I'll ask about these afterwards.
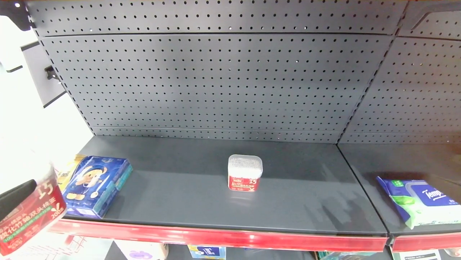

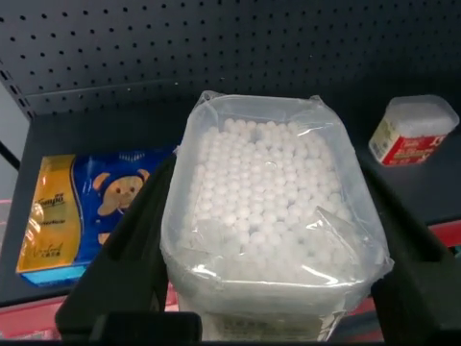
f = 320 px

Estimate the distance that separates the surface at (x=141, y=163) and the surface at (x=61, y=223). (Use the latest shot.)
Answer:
Roughly 4.2 inches.
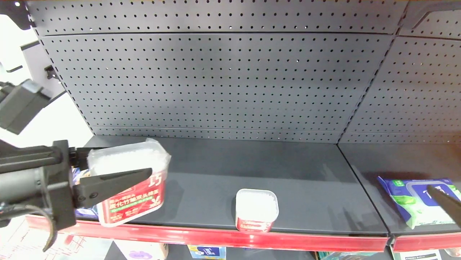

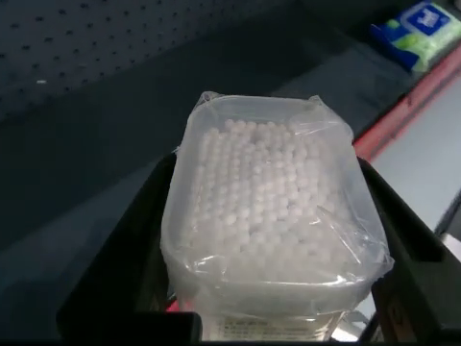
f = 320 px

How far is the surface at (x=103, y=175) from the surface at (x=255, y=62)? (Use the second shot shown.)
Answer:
Roughly 11.7 inches.
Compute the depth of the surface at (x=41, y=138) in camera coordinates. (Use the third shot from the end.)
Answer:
Roughly 19.2 inches.
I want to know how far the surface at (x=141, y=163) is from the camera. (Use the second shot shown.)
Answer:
Roughly 15.3 inches.
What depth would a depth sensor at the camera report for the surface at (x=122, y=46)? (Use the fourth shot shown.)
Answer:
Roughly 17.2 inches.
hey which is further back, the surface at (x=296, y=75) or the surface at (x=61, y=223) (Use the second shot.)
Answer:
The surface at (x=296, y=75).
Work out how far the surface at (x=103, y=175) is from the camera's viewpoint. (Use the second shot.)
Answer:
Roughly 14.8 inches.
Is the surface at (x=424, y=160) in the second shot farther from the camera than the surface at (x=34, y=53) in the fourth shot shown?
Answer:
Yes.
